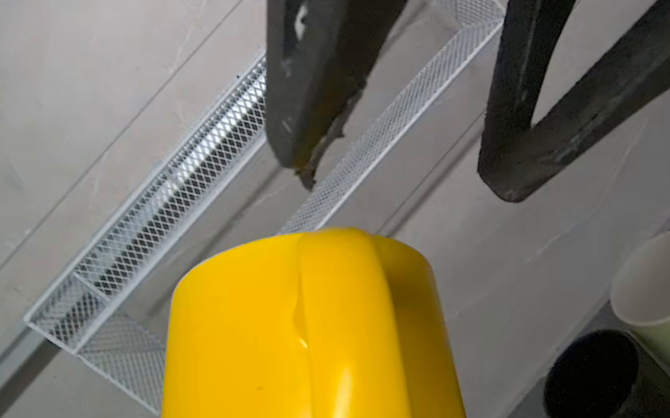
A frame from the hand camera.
Input: I want to know how far the point at (598, 273) is from the camera. Answer in a sentence.
Output: The camera sees the point at (598, 273) at a depth of 59.1cm.
Input: Let me know the depth of the point at (128, 262). Answer in a sentence.
Output: The distance from the camera to the point at (128, 262) is 53.4cm.
Input: Quick one: the point at (282, 110) or the point at (215, 5), which is farther out from the camera? Answer in a sentence.
Output: Seen from the camera, of the point at (215, 5) and the point at (282, 110) the further one is the point at (215, 5).
Input: Say the depth of the point at (210, 45). Answer in a sentence.
Output: The range from the camera to the point at (210, 45) is 53.8cm.
Input: Compute the depth of the point at (407, 156) in camera coordinates. Answer in a sentence.
Output: The depth of the point at (407, 156) is 56.6cm.
